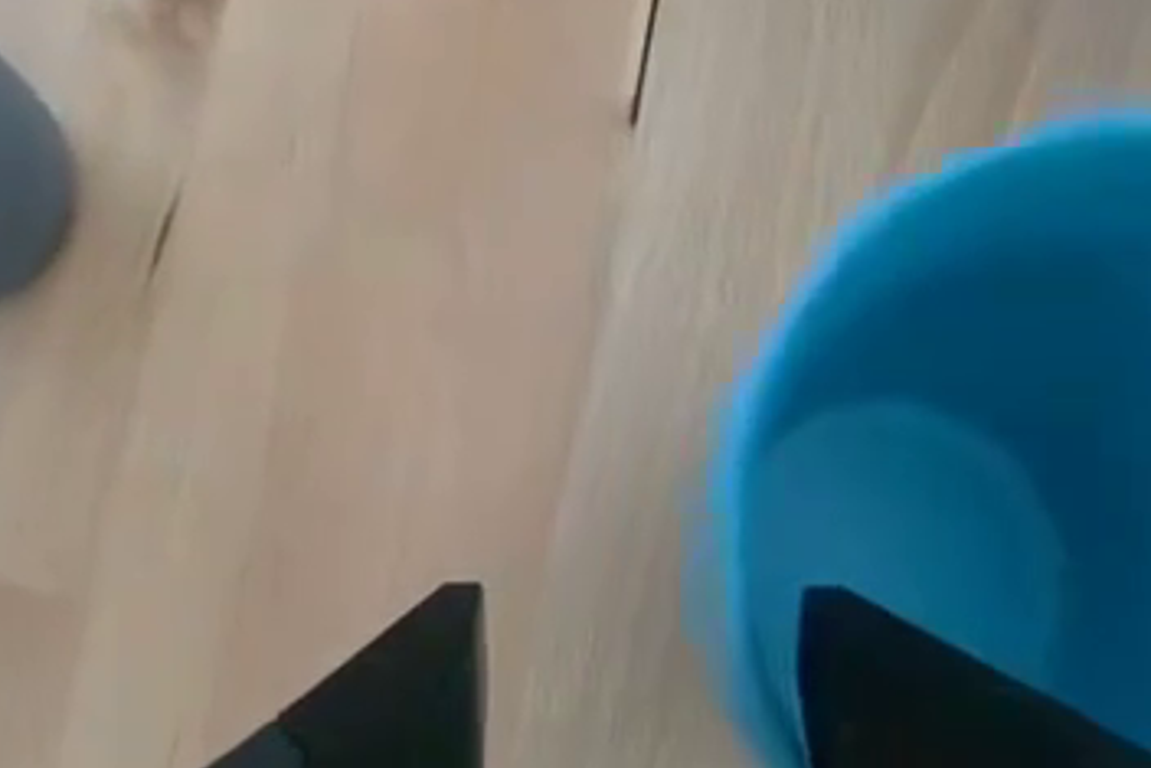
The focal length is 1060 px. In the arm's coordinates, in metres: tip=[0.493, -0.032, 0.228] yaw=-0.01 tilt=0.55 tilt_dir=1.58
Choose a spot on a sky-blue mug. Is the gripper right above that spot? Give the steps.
Sky-blue mug: pixel (1113, 475)
Where the gripper would land: (588, 662)
Error right in the image ≈ 0.084 m
Error up in the image ≈ 0.030 m
Image right, in the arm's axes = (cos(yaw), sin(yaw)) = (cos(-0.01), sin(-0.01)) = (1.000, -0.010)
Image up, in the arm's axes = (-sin(yaw), cos(yaw)) = (0.010, 1.000)
Move = error right × image right + error up × image up = 0.084 × (1.000, -0.010) + 0.030 × (0.010, 1.000) = (0.084, 0.029) m
Goal = tip + move = (0.493, -0.032) + (0.084, 0.029) = (0.577, -0.003) m
Length of the move = √(0.084² + 0.029²) = 0.089 m
Lined up (within 0.02 m)? 0.089 ≥ 0.02, so no
